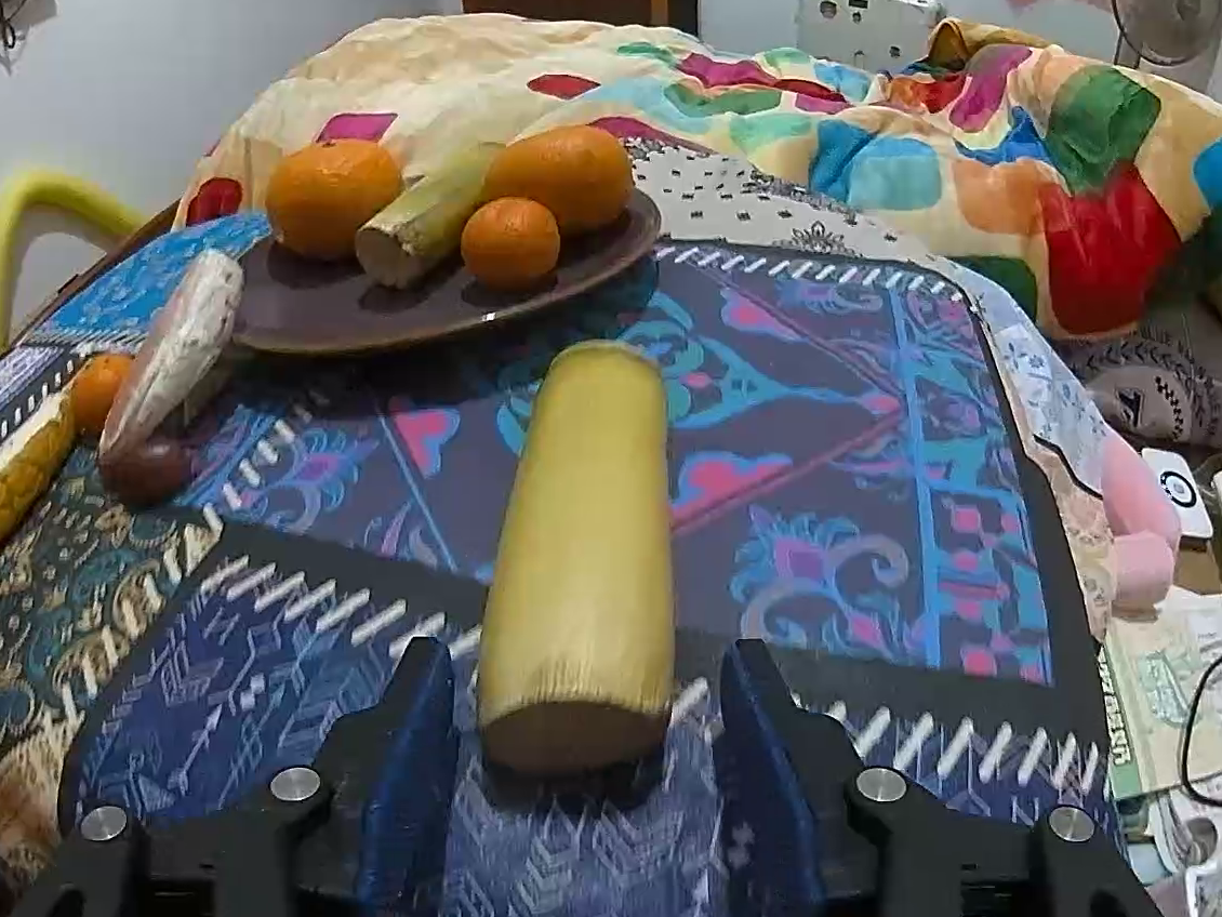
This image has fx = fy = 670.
Query: A hand reaching in from which edge of the photo is more likely to knock the dark round plate near <297, 307>, left or right?
[A] left
[B] right
Result: [A] left
Query: Is it correct to say that the large orange near <574, 171> sits nearer to the camera than the pale yellow-green fruit near <574, 683>?
[A] no
[B] yes
Result: [A] no
Query: If you cropped rows off the top of the photo one at a time, which of the large orange near <574, 171> or the pale yellow-green fruit near <574, 683> would disappear first?
[A] the large orange
[B] the pale yellow-green fruit
Result: [A] the large orange
Query: Which would a lidar pulse from the camera bounce back from sooner: the pale yellow-green fruit near <574, 683> or the large orange near <574, 171>?
[A] the pale yellow-green fruit
[B] the large orange
Result: [A] the pale yellow-green fruit
Query: Starting a slow upward pan at the bottom of the picture, which would a viewer see before the other: the pale yellow-green fruit near <574, 683> or the large orange near <574, 171>?
[A] the pale yellow-green fruit
[B] the large orange
Result: [A] the pale yellow-green fruit
